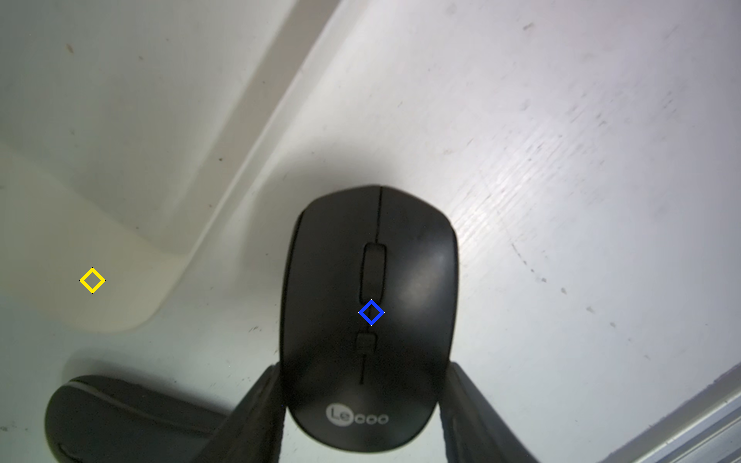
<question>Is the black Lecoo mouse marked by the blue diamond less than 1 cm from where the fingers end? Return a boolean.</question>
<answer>False</answer>
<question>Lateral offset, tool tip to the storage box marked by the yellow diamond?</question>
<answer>13.4 cm left</answer>
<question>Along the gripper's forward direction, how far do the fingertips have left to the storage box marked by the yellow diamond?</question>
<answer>3.9 cm</answer>
